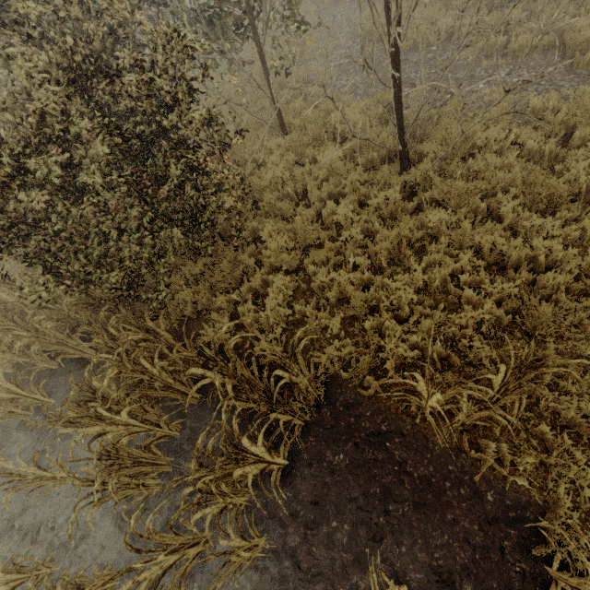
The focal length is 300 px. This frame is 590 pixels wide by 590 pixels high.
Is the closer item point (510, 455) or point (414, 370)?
point (510, 455)

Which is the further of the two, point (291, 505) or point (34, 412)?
point (34, 412)

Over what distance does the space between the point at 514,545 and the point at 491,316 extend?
8.01 feet

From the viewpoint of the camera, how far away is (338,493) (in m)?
3.65

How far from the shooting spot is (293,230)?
575 centimetres

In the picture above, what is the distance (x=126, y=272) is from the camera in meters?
4.73

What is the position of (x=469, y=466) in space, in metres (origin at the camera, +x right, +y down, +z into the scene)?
(2.01, 1.97, 3.40)

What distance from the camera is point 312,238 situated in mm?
5883

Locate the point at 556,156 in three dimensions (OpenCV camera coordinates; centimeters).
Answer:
(466, -247, 526)

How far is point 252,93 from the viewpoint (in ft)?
33.8

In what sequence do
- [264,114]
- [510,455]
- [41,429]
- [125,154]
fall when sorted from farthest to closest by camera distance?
[264,114], [41,429], [125,154], [510,455]

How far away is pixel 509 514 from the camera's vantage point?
3090 mm

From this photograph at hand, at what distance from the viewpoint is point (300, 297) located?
5.38 metres

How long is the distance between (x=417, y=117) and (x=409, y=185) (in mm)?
1361

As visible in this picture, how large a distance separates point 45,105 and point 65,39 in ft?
6.76

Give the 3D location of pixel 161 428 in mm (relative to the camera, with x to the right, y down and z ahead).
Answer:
(-1990, 1990, 4406)

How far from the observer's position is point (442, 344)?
385cm

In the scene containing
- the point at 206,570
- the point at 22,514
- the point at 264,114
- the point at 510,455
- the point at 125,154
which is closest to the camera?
the point at 510,455

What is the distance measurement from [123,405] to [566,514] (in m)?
4.97

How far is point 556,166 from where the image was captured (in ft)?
16.4

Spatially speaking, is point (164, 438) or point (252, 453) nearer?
point (252, 453)

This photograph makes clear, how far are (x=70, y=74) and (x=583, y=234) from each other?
7.44 m

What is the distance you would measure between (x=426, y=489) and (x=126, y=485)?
371 cm
